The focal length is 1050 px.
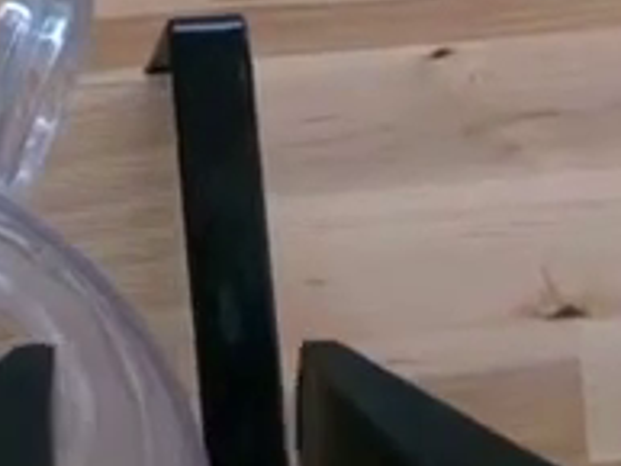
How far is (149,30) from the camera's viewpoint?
12.51 inches

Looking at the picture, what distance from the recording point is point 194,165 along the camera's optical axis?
0.145m

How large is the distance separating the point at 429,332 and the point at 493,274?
27 millimetres

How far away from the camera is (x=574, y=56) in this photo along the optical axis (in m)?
0.349

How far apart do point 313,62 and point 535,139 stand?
74 mm

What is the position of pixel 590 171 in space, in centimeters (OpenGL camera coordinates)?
(8.4, 1.9, -34.9)

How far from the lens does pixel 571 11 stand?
13.74 inches

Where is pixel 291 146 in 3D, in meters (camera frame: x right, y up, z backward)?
(-0.007, 0.027, -0.327)

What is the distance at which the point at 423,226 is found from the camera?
0.337m

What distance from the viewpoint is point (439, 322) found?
1.106ft

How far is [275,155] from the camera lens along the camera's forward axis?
12.84 inches

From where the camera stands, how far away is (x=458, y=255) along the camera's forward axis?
1.112 ft

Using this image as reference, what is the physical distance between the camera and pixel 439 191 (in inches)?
13.30

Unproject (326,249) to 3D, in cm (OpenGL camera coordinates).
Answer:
(0.3, -0.5, -32.9)
